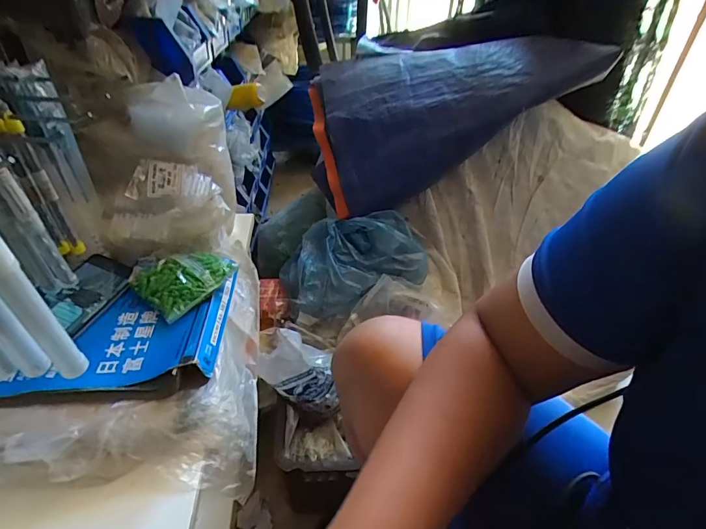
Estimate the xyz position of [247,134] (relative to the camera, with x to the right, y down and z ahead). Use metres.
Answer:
(-0.321, -0.397, 1.248)

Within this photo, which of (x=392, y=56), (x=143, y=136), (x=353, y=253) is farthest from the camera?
(x=392, y=56)

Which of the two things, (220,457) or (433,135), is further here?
(433,135)

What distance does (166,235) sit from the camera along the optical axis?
0.62 metres

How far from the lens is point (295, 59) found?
1.64m

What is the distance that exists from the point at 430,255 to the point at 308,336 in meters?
0.36

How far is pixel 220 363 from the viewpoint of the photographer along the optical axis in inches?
21.71

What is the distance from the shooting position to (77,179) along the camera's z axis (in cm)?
55.7

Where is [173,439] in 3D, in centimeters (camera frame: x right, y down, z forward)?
(-20.1, 19.6, 45.9)

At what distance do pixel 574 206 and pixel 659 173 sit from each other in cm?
80.1

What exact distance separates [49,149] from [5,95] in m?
0.07

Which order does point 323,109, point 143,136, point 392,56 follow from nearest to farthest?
point 143,136 → point 323,109 → point 392,56

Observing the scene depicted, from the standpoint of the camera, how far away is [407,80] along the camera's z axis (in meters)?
1.02

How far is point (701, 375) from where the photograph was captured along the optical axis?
1.101 ft

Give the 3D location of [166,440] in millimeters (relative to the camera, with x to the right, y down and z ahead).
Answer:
(-208, 197, 456)

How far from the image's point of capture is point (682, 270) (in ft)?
1.06

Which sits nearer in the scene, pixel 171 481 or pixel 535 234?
pixel 171 481

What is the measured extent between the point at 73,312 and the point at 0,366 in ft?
0.68

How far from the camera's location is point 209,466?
0.47m

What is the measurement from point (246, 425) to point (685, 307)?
47.0 cm

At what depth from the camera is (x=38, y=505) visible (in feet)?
1.41

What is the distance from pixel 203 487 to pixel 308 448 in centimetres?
27.1
